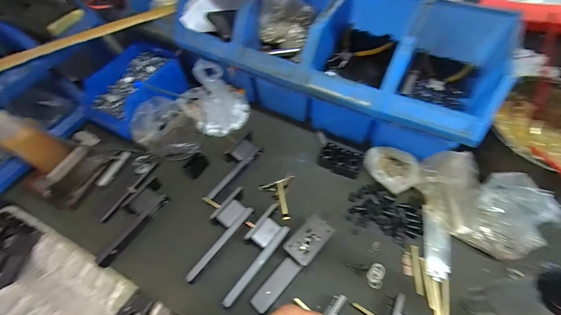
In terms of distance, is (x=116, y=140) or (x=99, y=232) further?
(x=116, y=140)

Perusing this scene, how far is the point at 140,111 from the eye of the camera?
2.011 feet

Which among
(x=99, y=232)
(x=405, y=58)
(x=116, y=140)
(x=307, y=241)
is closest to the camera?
(x=405, y=58)

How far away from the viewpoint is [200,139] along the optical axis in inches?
25.70

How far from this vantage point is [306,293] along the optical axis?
1.507ft

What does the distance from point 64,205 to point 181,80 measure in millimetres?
388

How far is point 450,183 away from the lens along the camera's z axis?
497mm

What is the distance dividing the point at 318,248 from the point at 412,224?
19.9cm

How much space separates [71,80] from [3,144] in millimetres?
290

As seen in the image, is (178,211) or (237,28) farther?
(178,211)

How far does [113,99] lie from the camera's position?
2.234 ft

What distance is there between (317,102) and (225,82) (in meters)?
0.237

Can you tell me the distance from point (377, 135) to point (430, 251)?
0.822 ft

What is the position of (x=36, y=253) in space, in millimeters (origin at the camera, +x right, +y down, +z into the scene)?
(-545, 215, 588)

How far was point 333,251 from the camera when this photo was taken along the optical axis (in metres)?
0.500

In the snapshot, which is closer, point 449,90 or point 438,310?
point 438,310

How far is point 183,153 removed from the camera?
2.053ft

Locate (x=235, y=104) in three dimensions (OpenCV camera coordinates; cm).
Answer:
(-11.6, -13.6, 67.8)

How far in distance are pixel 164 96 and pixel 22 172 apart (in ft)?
1.198

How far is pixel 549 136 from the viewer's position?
0.510 m

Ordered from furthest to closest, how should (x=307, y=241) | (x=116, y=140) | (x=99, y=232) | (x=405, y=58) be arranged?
(x=116, y=140) → (x=99, y=232) → (x=307, y=241) → (x=405, y=58)

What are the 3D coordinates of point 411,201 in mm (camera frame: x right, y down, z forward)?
(269, 91, 541)

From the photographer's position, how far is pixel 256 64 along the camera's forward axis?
54.1 centimetres
